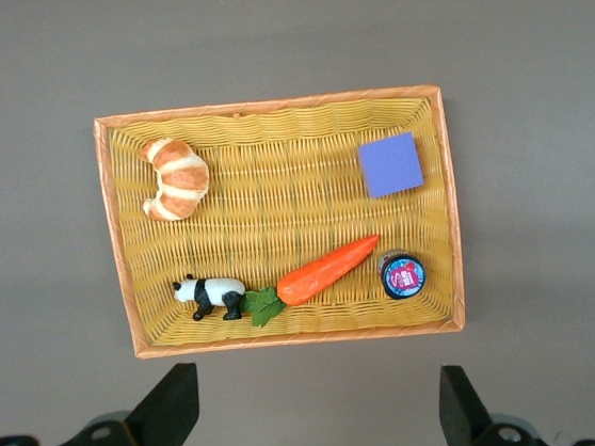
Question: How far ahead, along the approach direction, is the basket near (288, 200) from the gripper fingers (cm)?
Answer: ~37.2cm.

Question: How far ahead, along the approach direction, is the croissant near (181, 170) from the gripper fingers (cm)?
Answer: ~32.5cm.

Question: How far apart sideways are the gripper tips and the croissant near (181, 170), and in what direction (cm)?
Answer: Left: 17.9cm.

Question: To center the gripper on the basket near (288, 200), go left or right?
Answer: Left.

